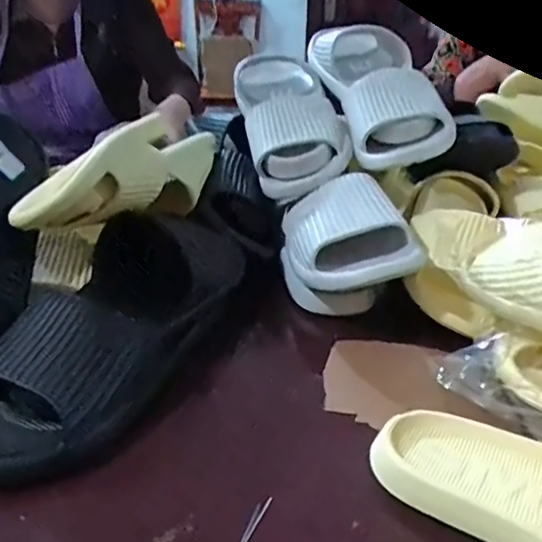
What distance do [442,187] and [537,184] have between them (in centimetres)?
10.7

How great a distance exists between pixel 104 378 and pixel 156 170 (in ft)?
0.614

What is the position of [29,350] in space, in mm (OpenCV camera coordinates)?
(-185, 61, 434)

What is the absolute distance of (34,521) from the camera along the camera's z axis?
36.3 cm

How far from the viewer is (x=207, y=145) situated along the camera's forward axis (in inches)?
23.72

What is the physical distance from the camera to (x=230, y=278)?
1.708 feet

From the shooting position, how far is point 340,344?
0.494 m

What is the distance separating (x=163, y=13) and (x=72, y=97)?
177.2cm

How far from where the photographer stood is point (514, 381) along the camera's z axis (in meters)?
0.415

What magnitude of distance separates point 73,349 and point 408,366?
0.895 ft

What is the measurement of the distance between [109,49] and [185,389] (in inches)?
33.52

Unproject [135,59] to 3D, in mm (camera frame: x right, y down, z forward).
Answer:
(-274, -429, 1144)

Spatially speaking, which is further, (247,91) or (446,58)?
(446,58)

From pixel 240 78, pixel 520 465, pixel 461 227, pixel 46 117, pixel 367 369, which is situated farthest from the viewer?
pixel 46 117

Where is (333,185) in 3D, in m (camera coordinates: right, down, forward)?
(0.062, -0.085, 0.560)

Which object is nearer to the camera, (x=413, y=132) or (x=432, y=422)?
(x=432, y=422)

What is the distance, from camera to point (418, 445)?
37.3 centimetres

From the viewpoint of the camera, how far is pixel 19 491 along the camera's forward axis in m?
0.373

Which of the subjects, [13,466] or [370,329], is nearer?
[13,466]

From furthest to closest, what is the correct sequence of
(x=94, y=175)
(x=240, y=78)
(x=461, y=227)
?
(x=240, y=78)
(x=461, y=227)
(x=94, y=175)

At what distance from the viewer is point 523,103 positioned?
0.770 m

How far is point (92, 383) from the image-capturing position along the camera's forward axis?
0.456m

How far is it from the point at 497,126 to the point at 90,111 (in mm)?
773
